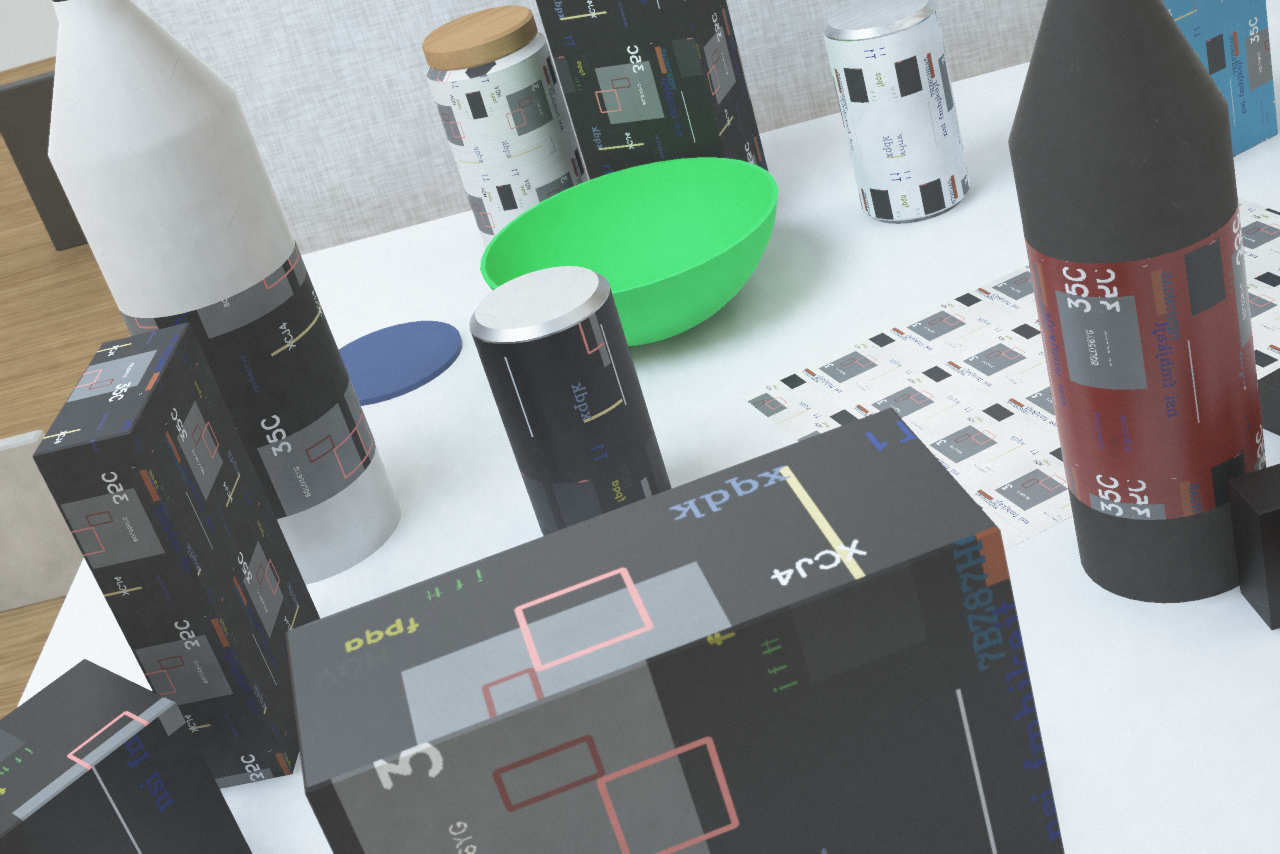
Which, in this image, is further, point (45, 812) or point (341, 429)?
point (341, 429)

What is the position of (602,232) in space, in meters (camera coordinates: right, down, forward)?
(-0.023, -0.120, 1.074)

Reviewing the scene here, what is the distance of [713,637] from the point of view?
1.225 ft

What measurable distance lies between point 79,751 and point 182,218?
0.255m

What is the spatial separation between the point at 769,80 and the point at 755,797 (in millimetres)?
940

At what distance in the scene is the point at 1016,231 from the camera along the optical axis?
99.0cm

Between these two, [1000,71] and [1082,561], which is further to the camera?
[1000,71]

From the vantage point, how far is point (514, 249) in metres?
1.043

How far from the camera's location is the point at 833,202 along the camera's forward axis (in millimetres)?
1092

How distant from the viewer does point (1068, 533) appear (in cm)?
73.5

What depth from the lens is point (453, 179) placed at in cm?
130.0

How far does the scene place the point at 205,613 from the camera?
0.693 meters

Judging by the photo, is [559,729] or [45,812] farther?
[45,812]

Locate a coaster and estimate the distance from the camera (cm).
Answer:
(400, 359), 105.3 cm

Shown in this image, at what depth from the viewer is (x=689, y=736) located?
1.256 ft

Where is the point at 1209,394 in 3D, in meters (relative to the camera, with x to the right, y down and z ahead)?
(0.207, -0.012, 0.634)

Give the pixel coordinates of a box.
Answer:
(183, 545)

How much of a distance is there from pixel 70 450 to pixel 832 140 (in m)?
0.660

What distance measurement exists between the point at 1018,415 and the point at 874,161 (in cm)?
25.0
